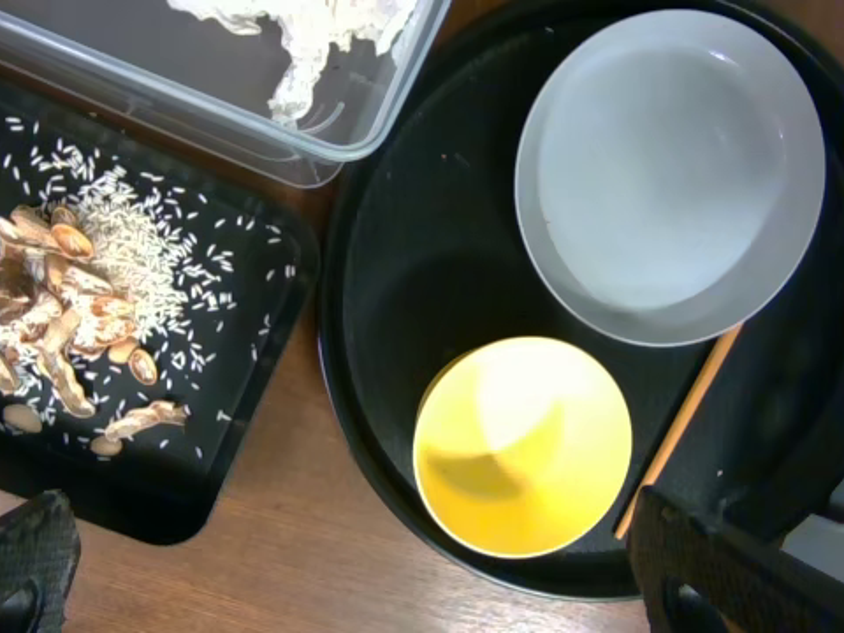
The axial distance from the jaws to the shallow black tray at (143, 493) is 176 millimetres.
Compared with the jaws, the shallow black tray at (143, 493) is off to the left.
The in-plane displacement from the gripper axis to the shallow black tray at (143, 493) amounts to 123 millimetres left and 160 millimetres down.
